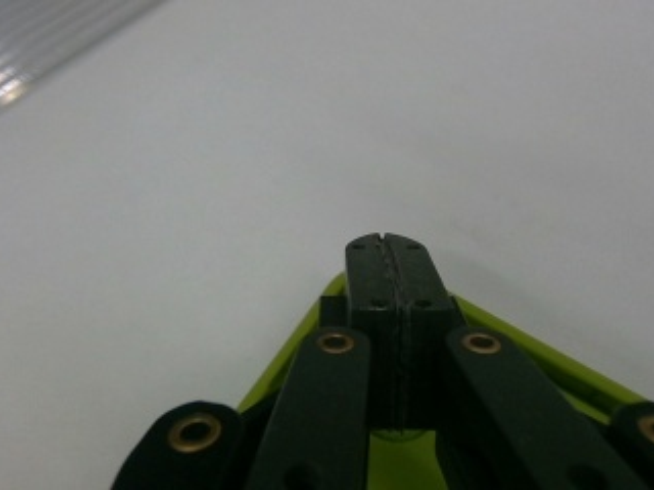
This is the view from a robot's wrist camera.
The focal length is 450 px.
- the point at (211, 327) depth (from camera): 129 mm
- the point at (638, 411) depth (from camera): 55 mm
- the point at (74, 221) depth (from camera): 153 mm
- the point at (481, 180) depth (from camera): 148 mm
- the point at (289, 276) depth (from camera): 136 mm
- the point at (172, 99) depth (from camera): 182 mm
